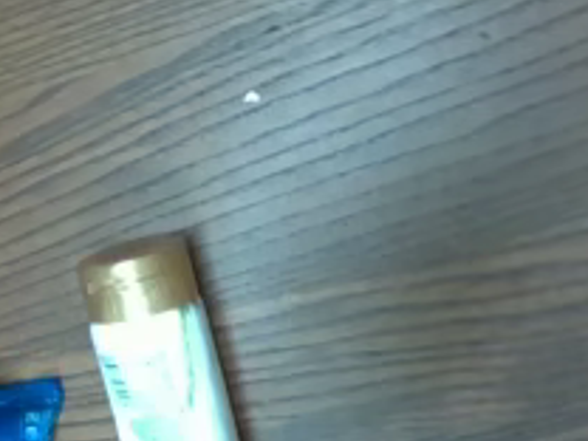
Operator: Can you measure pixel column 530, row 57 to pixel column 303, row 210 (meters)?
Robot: 0.109
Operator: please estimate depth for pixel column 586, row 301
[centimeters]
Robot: 40.0
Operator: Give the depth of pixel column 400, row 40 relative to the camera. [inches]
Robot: 15.8
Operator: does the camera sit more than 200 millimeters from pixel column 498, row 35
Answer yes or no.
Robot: Yes.
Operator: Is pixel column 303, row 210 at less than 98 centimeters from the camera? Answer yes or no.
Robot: Yes.
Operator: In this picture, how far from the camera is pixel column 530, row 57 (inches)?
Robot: 15.6
